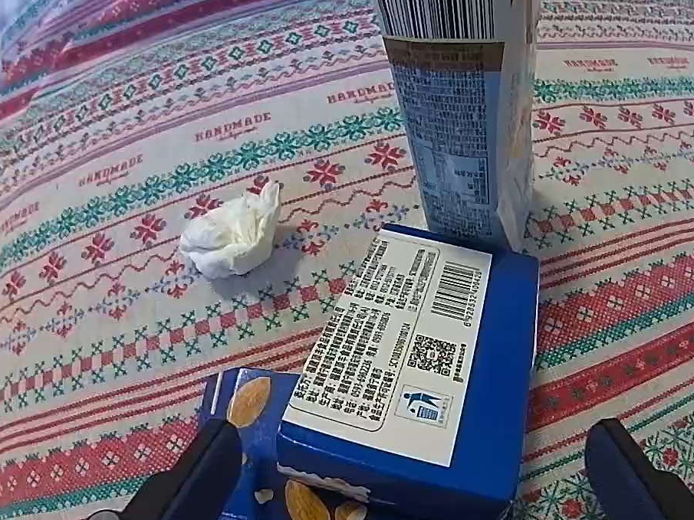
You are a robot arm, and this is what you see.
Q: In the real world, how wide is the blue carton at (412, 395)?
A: 5.5 centimeters
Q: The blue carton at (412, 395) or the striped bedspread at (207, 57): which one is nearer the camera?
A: the blue carton
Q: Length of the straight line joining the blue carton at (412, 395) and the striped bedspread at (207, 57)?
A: 23.6 centimeters
